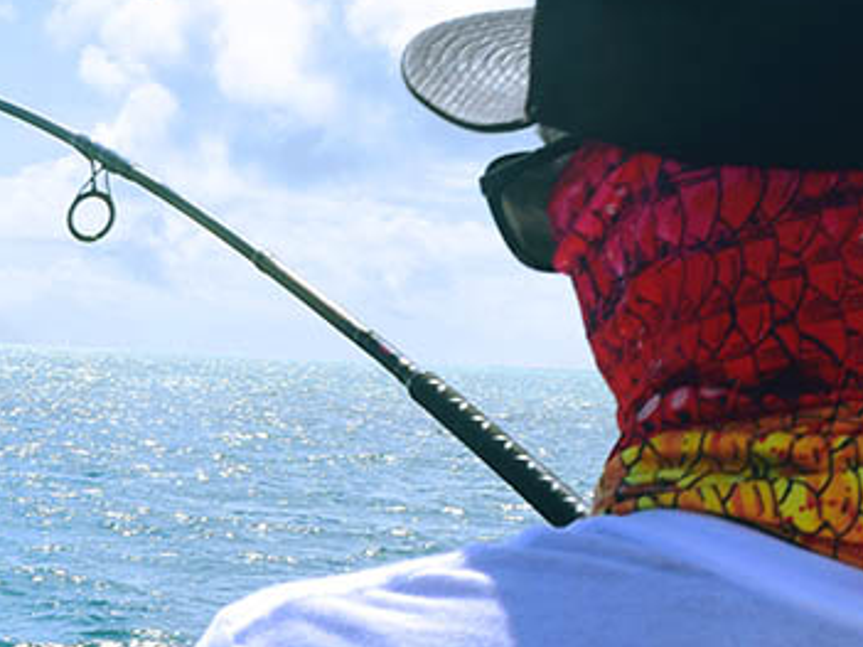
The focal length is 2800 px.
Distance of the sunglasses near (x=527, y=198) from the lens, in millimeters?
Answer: 1070
